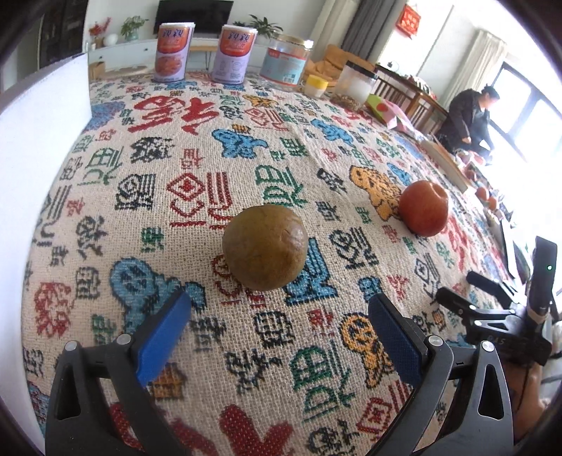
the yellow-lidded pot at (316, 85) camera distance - 15.1 in
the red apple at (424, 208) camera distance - 7.5 in
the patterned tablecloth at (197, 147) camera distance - 7.5 in
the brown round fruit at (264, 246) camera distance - 4.0 in
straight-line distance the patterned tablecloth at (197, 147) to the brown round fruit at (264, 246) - 5.8 in
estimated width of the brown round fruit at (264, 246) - 1.8 in
